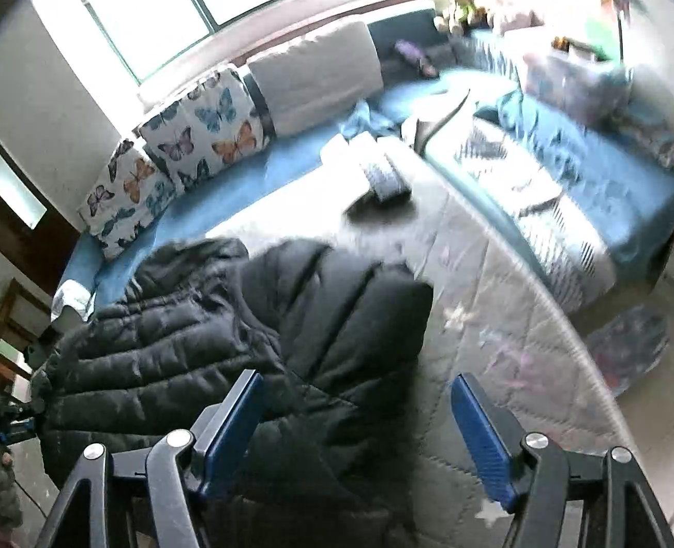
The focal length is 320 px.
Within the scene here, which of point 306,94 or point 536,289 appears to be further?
point 306,94

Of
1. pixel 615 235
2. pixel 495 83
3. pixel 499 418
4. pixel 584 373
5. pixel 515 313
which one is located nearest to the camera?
pixel 499 418

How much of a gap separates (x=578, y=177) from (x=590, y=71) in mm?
368

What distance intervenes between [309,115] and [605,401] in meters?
1.581

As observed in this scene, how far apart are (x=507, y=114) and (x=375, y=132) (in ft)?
1.628

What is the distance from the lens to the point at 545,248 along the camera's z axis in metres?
0.544

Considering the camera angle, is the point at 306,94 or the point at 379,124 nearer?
the point at 379,124

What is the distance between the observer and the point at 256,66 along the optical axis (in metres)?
1.303

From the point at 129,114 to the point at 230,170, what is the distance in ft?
3.313

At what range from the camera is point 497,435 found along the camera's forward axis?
6.9 centimetres

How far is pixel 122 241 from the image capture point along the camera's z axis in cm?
152.4

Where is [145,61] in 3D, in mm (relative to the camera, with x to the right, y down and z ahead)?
(-1467, -1604, 1680)

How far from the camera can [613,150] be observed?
21.40 inches

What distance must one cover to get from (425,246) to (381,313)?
12.1cm

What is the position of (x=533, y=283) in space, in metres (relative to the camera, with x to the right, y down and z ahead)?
(0.150, 0.006, 0.212)

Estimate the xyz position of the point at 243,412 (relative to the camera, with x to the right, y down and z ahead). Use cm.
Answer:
(-3.0, 4.4, 9.2)

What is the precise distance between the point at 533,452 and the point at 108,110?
2.184m

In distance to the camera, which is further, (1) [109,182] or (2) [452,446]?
(1) [109,182]

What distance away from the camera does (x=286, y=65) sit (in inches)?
51.12

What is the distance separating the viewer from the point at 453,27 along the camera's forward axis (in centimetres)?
115.3

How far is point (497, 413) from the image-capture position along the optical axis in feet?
0.257

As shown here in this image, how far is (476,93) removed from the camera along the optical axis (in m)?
1.019

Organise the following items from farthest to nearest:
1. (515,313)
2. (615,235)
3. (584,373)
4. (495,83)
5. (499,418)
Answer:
1. (495,83)
2. (615,235)
3. (515,313)
4. (584,373)
5. (499,418)
